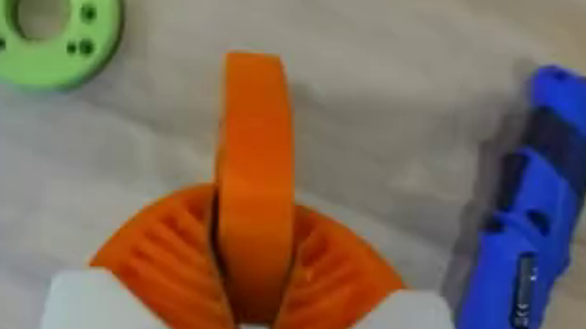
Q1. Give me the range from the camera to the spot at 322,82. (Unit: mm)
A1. 431

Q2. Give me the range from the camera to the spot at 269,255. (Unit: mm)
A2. 176

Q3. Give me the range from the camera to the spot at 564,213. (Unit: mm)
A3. 415

